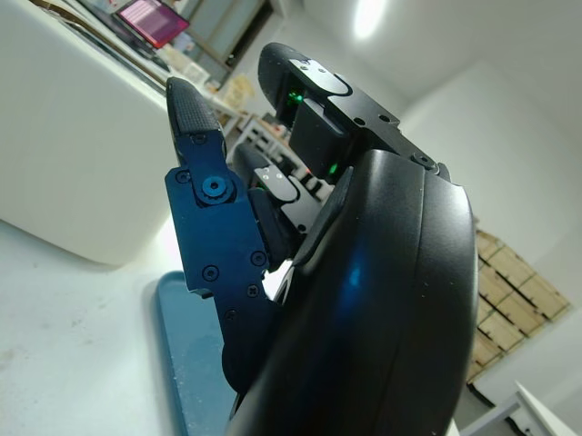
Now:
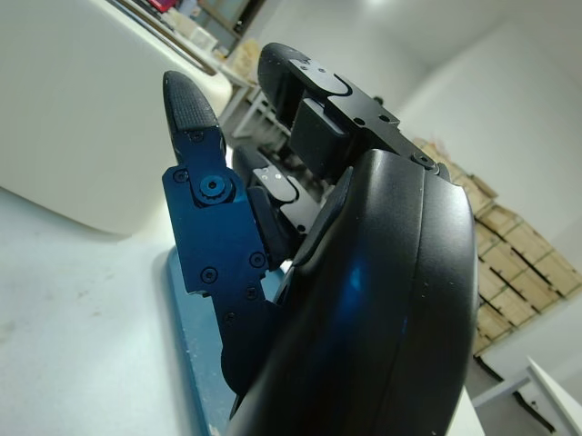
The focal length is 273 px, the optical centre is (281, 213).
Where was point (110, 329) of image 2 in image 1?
[101, 356]
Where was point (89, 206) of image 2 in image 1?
[85, 238]
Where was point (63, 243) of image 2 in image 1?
[58, 274]
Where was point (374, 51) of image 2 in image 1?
[358, 84]
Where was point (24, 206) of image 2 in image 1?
[22, 238]
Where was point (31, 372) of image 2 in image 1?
[27, 397]
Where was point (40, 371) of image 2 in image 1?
[36, 396]
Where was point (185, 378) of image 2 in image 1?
[172, 405]
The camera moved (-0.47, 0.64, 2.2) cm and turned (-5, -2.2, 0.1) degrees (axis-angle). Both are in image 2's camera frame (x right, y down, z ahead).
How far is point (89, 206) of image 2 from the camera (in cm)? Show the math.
Match in image 1: (85, 238)
Lens distortion: small
Without the rotation = (85, 238) rotated by (5, 2.2, -0.1) degrees = (101, 214)
Disparity in x = 101 - 89 = 12 px
Pixels from centre = 101 - 281 = -180 px
Depth = (focal length × move right - pixels from centre × move ahead) / disparity = (273 × (-0.47) - (-180) × 2.2) / 12 = (-128.31 - (-396)) / 12 = 267.69 / 12 = 22.3 cm
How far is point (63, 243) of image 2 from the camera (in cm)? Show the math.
Match in image 1: (58, 274)
Lens distortion: small
Without the rotation = (58, 274) rotated by (5, 2.2, -0.1) degrees = (78, 248)
Disparity in x = 78 - 63 = 15 px
Pixels from centre = 78 - 281 = -203 px
Depth = (focal length × move right - pixels from centre × move ahead) / disparity = (273 × (-0.47) - (-203) × 2.2) / 15 = (-128.31 - (-446.6)) / 15 = 318.29 / 15 = 21.2 cm
